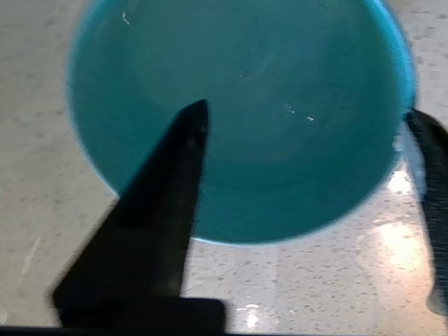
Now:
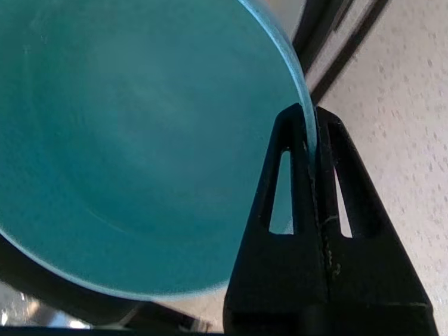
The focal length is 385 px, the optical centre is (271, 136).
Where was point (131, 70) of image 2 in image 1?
out of view
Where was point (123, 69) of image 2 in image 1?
out of view
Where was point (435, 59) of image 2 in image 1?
out of view
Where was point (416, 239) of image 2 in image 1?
hidden
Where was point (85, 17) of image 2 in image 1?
out of view
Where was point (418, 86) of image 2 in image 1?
out of view
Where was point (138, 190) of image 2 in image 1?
out of view
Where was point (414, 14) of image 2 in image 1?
out of view
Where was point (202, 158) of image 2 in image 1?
out of view
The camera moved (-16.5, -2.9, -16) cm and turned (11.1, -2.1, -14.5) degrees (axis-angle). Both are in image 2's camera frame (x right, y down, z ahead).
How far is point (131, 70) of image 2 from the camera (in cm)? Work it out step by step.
In image 1: out of view, so can't triangulate
Estimated depth ≈ 16.7 cm
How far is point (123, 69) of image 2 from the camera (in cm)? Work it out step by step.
In image 1: out of view, so can't triangulate
Estimated depth ≈ 16.7 cm
